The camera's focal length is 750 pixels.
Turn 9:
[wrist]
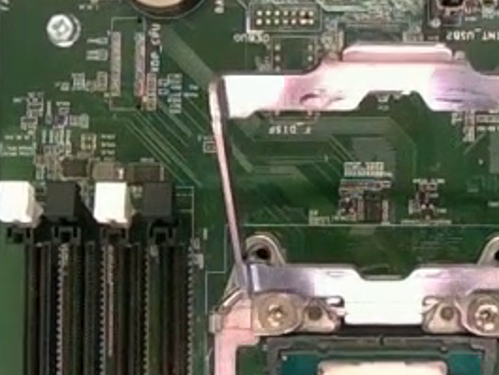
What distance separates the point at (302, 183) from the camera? 172 millimetres
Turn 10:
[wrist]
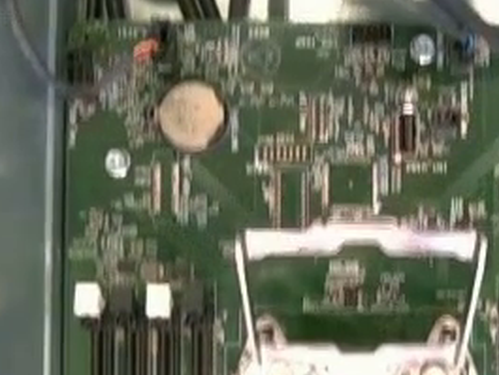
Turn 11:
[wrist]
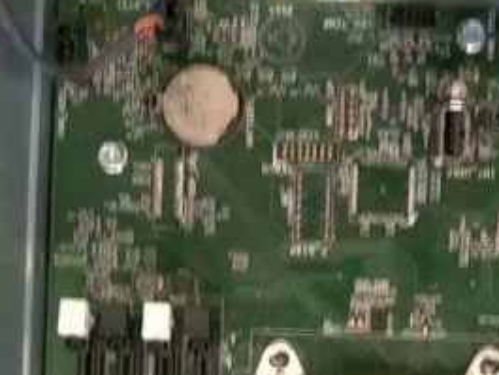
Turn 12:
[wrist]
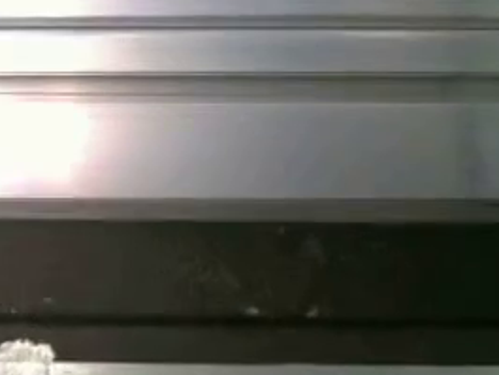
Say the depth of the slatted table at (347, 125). 243 millimetres
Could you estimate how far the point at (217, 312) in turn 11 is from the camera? 199 millimetres
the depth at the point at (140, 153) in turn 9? 177 millimetres
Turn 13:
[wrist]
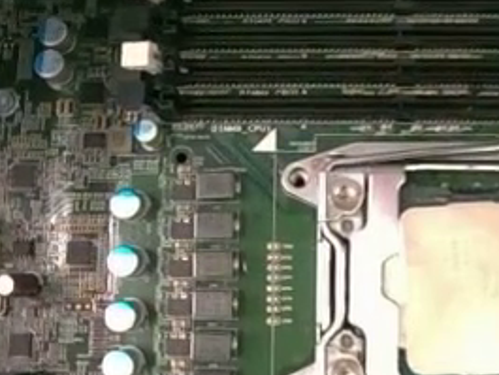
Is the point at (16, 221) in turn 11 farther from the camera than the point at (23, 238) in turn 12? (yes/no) yes
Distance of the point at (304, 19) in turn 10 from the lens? 246 millimetres
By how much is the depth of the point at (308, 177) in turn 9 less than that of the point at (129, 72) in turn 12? 77 millimetres
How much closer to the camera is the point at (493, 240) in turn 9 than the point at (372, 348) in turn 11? 32 millimetres
